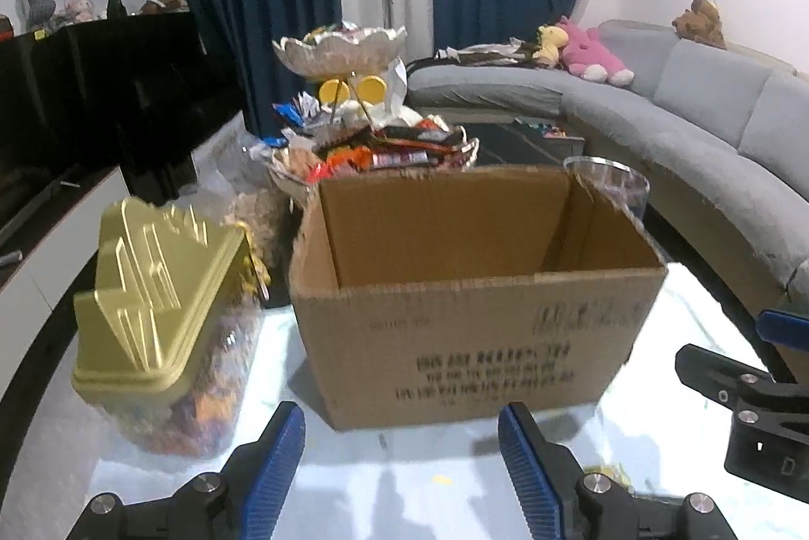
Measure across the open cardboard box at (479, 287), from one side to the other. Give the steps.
Physical size: about 20.2 cm
Edge pixels: (471, 168), (489, 417)
Size in the image = sqrt((489 - 471)^2 + (417 - 168)^2) = 250 px
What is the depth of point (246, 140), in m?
0.518
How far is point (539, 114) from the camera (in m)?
1.624
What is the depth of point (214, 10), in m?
1.700
